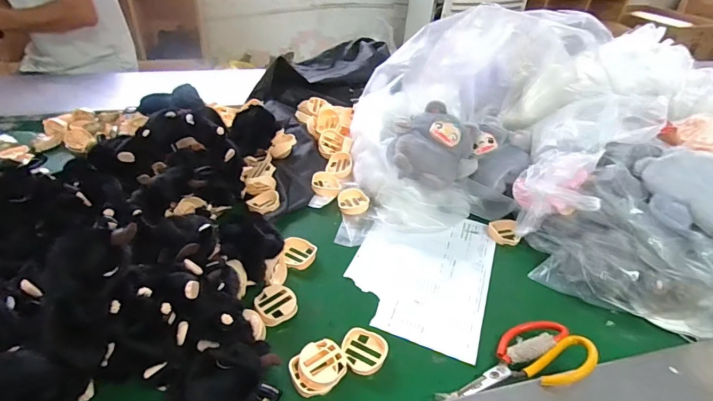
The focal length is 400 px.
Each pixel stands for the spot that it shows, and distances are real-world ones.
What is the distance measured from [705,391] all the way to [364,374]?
16.25 inches

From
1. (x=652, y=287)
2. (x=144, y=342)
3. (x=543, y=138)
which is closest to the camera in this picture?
(x=144, y=342)

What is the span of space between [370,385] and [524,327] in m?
0.23

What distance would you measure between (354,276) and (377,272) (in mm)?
37

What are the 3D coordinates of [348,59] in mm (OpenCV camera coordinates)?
(-24, -401, 1129)

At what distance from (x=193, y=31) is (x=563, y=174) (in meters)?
2.32

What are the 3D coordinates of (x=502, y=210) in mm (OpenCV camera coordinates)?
(270, 19, 735)

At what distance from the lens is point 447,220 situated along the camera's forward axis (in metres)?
0.74

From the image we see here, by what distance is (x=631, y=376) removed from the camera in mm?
477

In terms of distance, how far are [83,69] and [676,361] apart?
1.62 meters

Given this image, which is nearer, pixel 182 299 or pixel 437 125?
pixel 182 299

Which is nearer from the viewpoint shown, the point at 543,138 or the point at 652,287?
the point at 652,287

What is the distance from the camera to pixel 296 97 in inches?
40.86

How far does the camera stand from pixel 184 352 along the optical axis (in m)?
0.47

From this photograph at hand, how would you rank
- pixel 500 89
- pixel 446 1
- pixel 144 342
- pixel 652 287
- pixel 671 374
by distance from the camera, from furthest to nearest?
pixel 446 1, pixel 500 89, pixel 652 287, pixel 671 374, pixel 144 342

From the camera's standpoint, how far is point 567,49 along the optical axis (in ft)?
2.88

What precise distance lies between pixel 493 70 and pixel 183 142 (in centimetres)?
65.3

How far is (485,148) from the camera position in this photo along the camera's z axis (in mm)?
792

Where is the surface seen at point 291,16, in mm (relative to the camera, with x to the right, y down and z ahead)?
(-413, -1168, 2526)

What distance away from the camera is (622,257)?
59.1cm

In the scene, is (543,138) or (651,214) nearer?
(651,214)

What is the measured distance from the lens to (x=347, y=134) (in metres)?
0.89

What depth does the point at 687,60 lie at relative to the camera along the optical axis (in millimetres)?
907
